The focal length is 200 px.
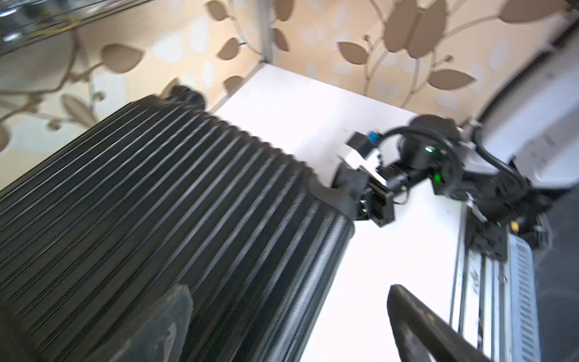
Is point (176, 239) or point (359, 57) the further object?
point (359, 57)

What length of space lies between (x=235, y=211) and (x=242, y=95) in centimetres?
54.3

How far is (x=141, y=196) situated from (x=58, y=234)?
3.20 inches

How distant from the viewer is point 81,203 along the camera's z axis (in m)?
0.230

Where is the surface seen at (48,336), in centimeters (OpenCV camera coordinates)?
(-20.1, 12.3, 16.9)

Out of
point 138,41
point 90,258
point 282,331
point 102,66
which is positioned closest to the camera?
point 282,331

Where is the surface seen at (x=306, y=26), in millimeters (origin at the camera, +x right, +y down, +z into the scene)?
(62, -481, 681)

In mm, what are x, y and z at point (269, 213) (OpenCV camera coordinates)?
(-21, 36, 225)

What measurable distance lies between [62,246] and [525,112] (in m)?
0.533

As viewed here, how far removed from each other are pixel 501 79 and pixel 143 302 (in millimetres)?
855

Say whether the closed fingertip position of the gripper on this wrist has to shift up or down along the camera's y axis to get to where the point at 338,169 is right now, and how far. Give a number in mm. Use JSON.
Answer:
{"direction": "up", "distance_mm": 65}

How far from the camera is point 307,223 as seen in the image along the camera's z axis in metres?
0.219

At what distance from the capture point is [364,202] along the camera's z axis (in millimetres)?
347

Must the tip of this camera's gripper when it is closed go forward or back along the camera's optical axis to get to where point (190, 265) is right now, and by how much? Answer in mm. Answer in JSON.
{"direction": "forward", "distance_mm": 103}

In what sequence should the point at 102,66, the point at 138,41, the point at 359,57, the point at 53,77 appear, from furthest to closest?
the point at 359,57 > the point at 138,41 > the point at 102,66 > the point at 53,77

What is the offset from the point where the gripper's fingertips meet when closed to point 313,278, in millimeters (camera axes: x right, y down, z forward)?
(24, 38, 98)

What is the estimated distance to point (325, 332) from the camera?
0.341 metres

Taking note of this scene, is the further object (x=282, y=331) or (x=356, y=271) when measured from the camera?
(x=356, y=271)

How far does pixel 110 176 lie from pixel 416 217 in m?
0.544

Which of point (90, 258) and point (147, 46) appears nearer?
point (90, 258)

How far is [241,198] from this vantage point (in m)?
0.234

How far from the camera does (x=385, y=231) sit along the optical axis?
42.9 centimetres

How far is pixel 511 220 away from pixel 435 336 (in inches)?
19.58

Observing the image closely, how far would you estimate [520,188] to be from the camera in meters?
0.309

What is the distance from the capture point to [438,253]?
1.330 ft

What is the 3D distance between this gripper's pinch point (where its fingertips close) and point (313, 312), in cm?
11.5

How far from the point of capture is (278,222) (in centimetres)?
22.0
